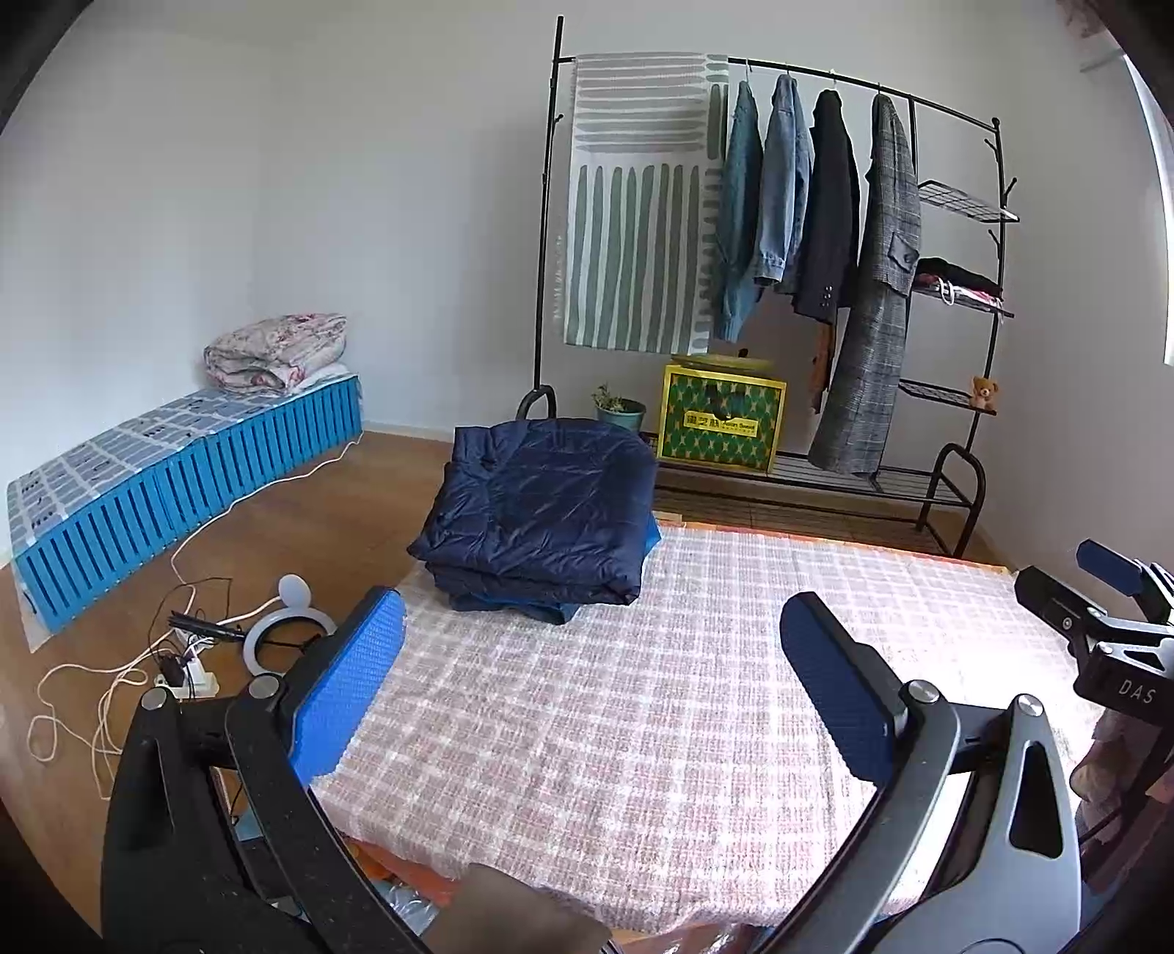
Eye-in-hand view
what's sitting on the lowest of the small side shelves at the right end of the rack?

a small teddy bear

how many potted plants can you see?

just one

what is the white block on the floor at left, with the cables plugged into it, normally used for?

It's for powering several electrical devices from one outlet.

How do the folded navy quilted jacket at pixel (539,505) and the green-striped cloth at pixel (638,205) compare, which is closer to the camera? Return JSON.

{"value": "folded navy quilted jacket"}

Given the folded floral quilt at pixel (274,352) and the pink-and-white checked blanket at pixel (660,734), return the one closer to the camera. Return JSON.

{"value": "pink-and-white checked blanket"}

